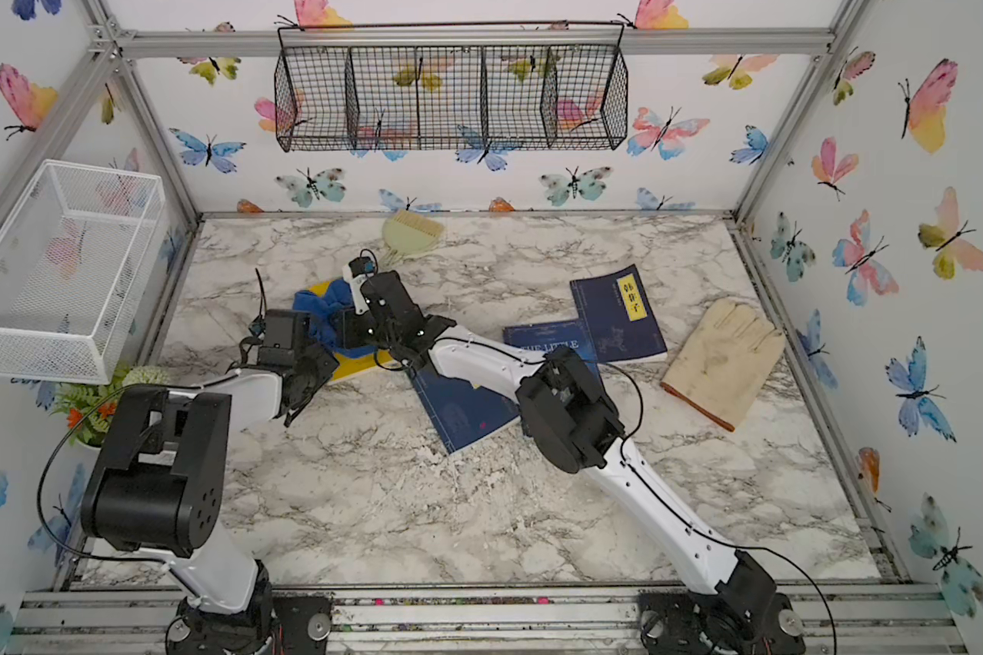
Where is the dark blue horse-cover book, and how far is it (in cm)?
(614, 309), 106.9 cm
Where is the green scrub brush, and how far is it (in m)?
(406, 234), 1.203 m
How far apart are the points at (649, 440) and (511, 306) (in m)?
0.33
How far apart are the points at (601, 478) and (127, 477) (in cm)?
49.2
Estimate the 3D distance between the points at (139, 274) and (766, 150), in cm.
112.6
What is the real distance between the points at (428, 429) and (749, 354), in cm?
57.1
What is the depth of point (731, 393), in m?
0.96
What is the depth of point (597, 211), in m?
1.26
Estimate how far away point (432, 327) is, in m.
0.85
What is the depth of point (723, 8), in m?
0.93
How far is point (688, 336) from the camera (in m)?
1.03
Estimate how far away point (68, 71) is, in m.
0.89
